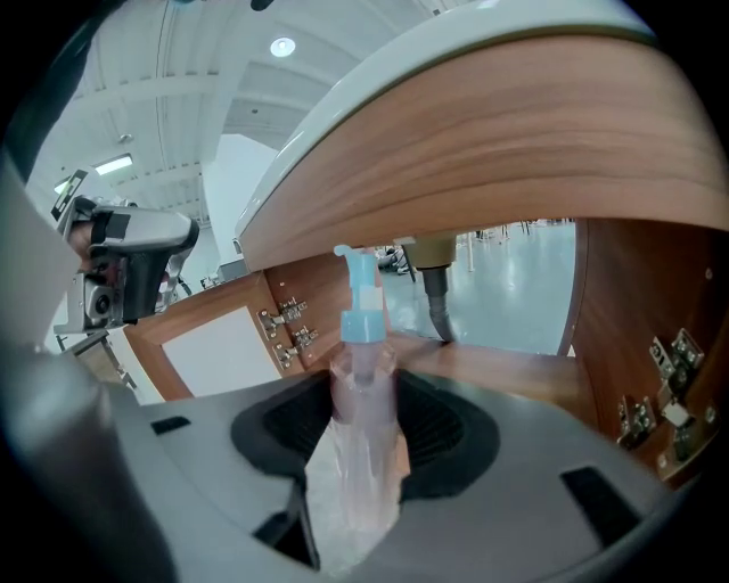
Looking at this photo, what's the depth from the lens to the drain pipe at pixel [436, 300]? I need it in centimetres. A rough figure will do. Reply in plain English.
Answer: Looks like 27 cm.
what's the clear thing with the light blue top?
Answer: a pump bottle
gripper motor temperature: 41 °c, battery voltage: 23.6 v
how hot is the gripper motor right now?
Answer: the gripper motor is at 41 °c.
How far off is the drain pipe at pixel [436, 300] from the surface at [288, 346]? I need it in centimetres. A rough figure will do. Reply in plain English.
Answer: approx 31 cm
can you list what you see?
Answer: pump bottle, gripper, wooden cabinet, metal hinges, drain pipe, ceiling lights
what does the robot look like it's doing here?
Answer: it seems to be putting a pump bottle into a wooden cabinet or taking it out.
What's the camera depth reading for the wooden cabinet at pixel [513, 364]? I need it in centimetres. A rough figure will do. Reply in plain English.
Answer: About 24 cm.
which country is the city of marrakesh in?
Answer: marrakesh is in morocco.
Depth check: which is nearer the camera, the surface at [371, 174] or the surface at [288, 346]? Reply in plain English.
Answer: The surface at [371, 174] is closer to the camera.
